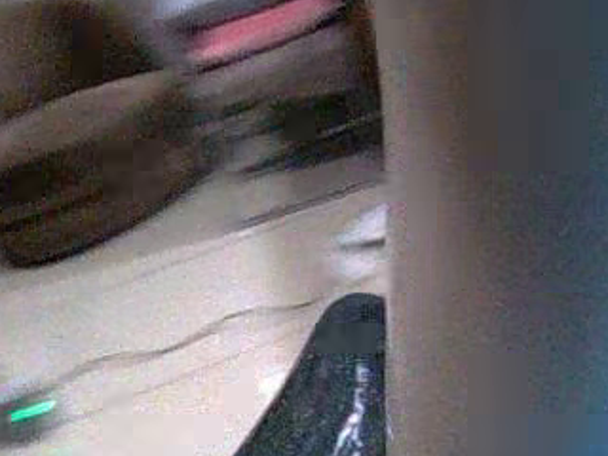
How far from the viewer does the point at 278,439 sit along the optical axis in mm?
67

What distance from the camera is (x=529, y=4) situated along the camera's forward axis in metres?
0.046

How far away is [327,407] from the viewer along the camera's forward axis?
6.5cm

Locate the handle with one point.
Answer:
[559,187]

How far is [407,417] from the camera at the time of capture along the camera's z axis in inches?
2.17

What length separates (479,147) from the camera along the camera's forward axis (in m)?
0.052

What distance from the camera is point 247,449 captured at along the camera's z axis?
0.077 metres

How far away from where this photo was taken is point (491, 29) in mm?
47
